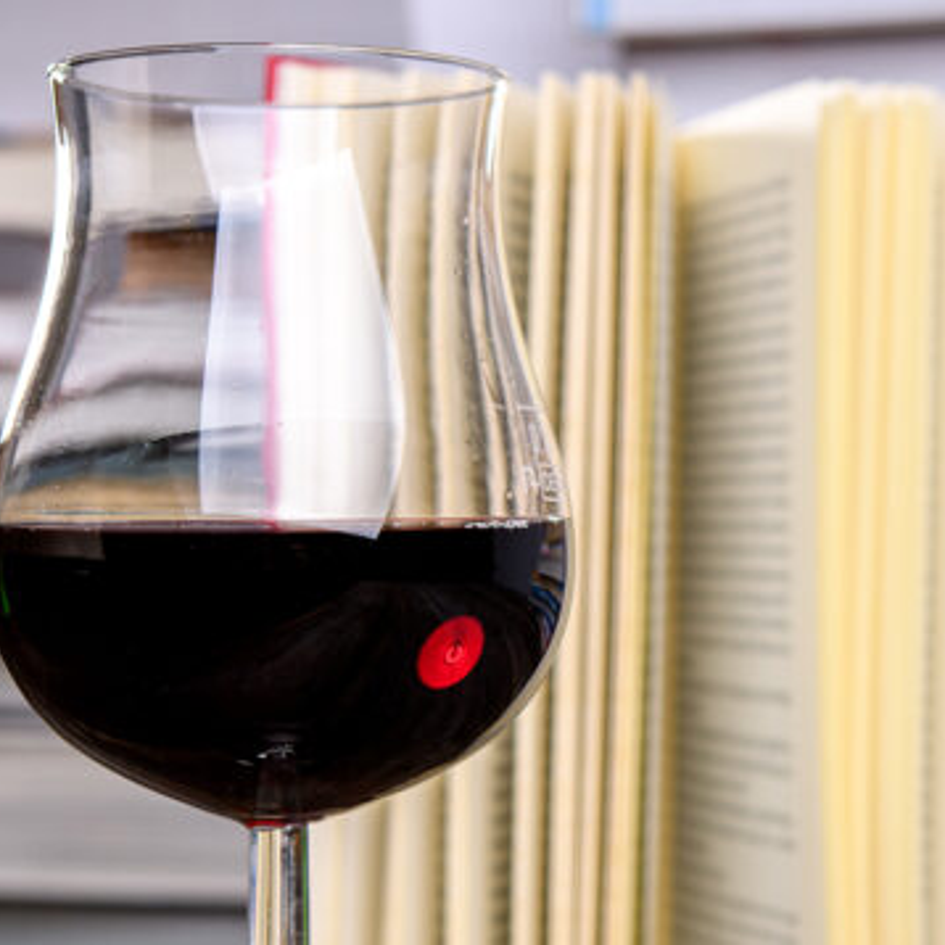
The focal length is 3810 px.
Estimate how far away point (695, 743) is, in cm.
59.2
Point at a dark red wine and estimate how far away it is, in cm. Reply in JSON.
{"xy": [278, 653], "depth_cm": 48.9}
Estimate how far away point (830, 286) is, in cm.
53.8
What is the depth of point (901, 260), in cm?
53.9
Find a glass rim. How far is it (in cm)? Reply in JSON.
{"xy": [315, 48], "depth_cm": 52.1}
